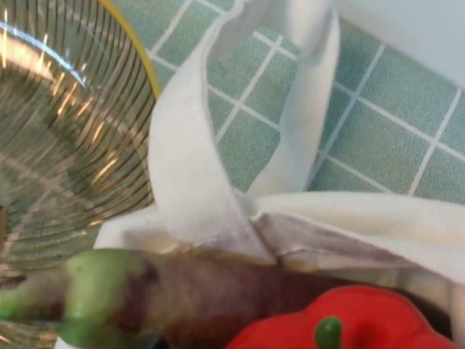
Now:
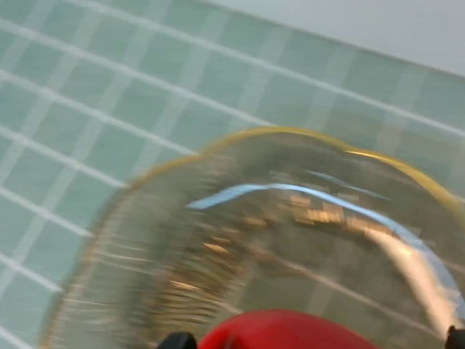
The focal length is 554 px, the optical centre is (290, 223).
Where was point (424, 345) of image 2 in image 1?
[77, 219]
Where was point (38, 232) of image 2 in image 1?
out of view
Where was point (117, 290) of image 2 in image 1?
out of view
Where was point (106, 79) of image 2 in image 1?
out of view
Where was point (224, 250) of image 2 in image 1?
out of view
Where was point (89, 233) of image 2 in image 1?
out of view
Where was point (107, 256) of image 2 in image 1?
out of view
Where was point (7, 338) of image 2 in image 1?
out of view
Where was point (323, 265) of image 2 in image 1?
out of view
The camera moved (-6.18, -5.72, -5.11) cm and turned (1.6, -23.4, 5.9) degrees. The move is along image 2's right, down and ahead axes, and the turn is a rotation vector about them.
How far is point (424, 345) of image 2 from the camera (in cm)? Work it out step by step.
Same point in image 1: (77, 219)
Lens distortion: small
Corrected for the turn = (77, 219) rotated by (-1.6, 23.4, -5.9) degrees = (314, 244)
Parallax in x = 314 - 424 = -110 px
Pixels from centre = 314 - 290 = 24 px
Depth = (focal length · move right - pixels from centre · move ahead) / parallax = (554 · (-6.18) - 24 · (-5.11)) / (-110) = (-3423.72 - (-122.64)) / (-110) = -3301.08 / (-110) = 30.0 cm
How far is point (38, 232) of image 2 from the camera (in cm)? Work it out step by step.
Same point in image 1: out of view, so can't triangulate
Estimated depth ≈ 36.9 cm
